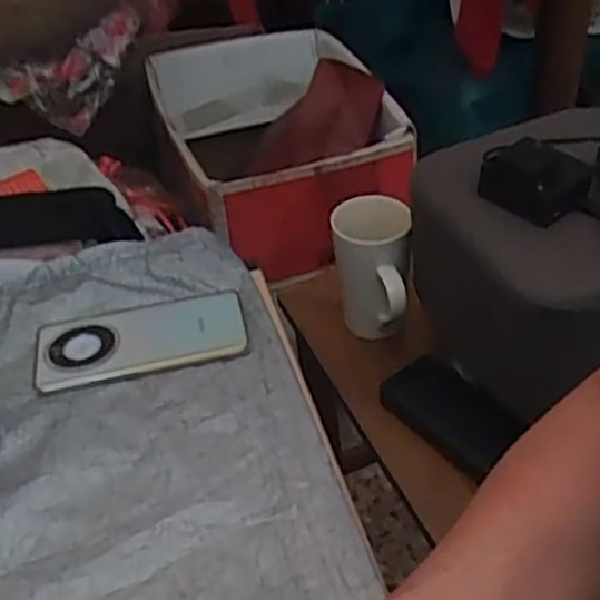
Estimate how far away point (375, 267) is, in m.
0.83
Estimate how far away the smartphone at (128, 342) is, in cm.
65.4
